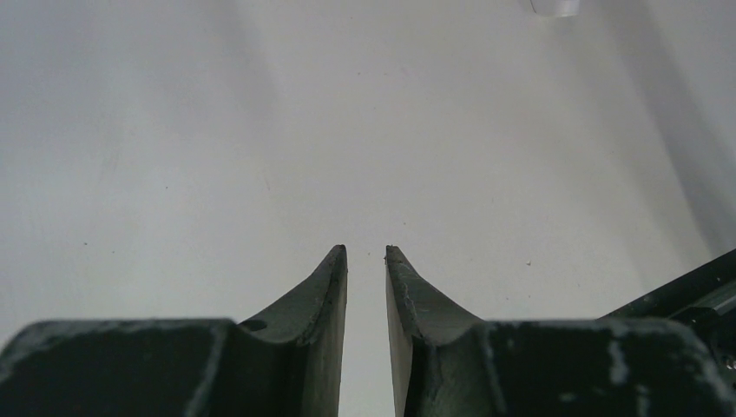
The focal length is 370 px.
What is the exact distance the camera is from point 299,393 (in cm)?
5.7

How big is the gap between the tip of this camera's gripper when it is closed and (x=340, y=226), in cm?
13.1

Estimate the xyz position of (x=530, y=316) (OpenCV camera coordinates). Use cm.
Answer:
(13.6, 9.0, 31.4)

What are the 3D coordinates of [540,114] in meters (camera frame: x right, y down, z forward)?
(0.160, -0.090, 0.348)

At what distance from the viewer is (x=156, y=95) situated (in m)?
0.255

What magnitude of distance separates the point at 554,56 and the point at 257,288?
347 millimetres

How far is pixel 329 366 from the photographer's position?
0.080m

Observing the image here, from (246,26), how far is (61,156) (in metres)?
0.154

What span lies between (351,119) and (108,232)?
7.24 inches

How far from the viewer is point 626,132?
1.236 feet

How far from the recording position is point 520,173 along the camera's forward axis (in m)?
0.332

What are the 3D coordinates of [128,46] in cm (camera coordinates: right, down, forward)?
(-16.7, -11.3, 25.5)

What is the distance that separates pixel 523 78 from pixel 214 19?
0.889ft

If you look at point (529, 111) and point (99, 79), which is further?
point (529, 111)

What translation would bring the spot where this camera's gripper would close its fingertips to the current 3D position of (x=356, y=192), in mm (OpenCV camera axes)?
(-9, -31, 137)

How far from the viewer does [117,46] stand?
253 mm

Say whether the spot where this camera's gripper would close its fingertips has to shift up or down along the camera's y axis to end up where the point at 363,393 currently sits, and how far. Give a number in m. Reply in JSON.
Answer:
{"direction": "down", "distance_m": 0.114}

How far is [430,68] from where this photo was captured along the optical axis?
0.321 metres

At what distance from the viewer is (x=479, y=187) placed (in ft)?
1.044

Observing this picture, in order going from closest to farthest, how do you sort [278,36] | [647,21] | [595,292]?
[278,36]
[595,292]
[647,21]

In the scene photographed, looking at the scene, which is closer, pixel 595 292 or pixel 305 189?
pixel 305 189

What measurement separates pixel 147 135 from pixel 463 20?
28.0 cm

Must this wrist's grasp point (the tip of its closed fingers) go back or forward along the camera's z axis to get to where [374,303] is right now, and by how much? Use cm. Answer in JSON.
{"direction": "forward", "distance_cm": 12.8}

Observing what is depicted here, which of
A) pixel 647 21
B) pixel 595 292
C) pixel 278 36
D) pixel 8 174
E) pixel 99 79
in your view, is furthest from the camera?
pixel 647 21

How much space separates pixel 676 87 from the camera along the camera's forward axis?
0.409m

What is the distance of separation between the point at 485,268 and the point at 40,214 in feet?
1.025

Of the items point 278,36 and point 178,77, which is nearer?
point 178,77
